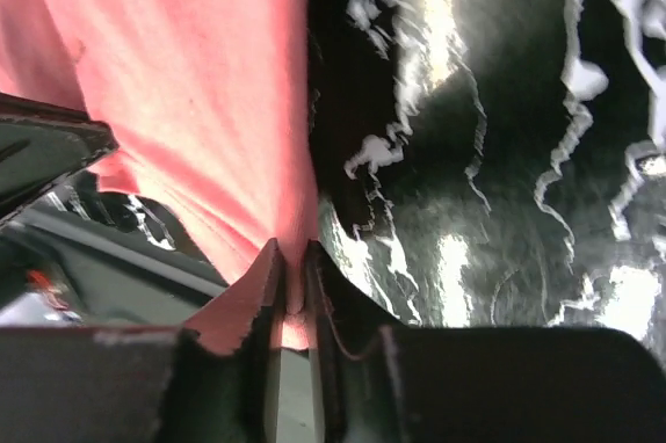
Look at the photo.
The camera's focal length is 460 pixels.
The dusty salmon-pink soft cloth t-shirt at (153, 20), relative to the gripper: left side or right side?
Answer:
Left
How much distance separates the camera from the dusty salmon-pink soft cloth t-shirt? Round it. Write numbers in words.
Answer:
Six inches
